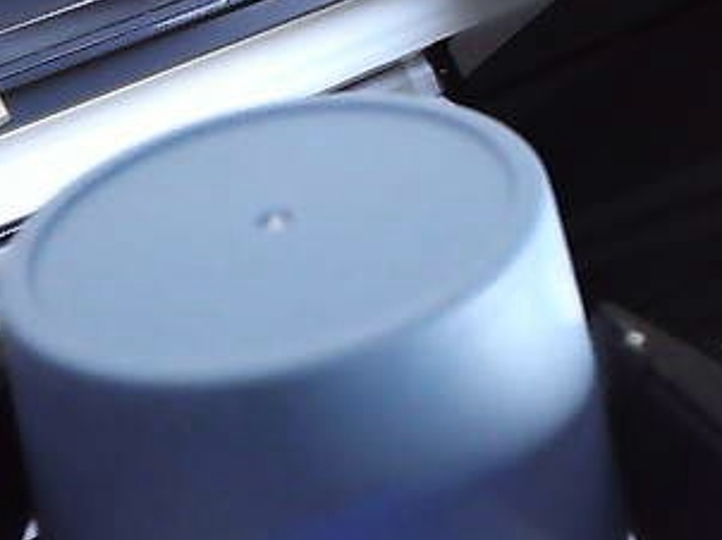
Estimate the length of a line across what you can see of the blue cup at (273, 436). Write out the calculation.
Real span ≈ 5.5 cm
Endpoints: (32, 480), (602, 378)
Span in the image = √((602 - 32)² + (480 - 378)²) = 579 px
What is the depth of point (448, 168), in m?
0.110
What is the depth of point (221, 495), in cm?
8.9
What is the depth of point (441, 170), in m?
0.109
